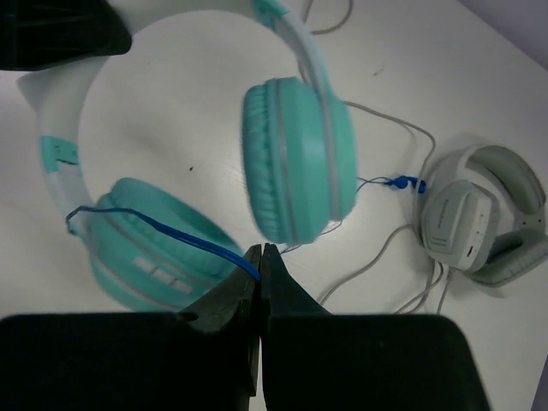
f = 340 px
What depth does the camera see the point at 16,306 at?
around 13.7 in
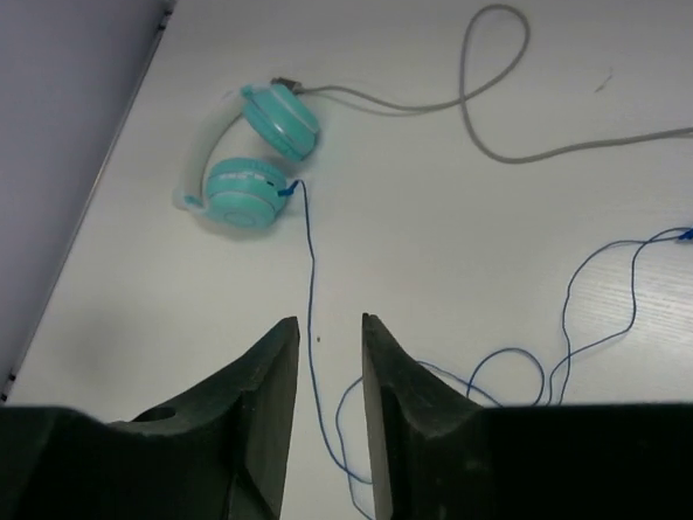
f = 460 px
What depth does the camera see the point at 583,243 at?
around 14.6 in
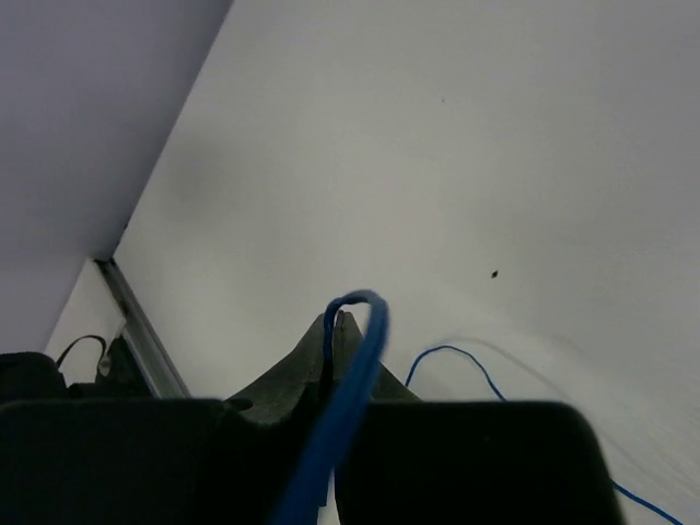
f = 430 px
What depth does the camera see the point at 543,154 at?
around 9.9 in
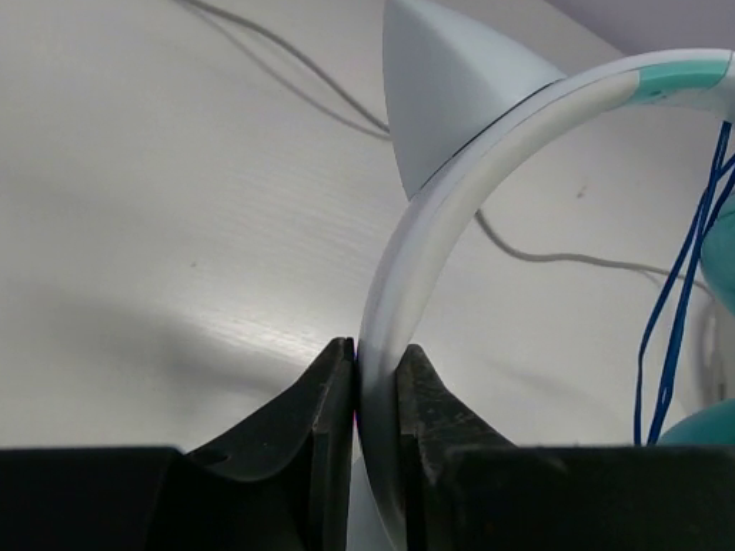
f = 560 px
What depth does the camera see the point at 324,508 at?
around 3.3 in
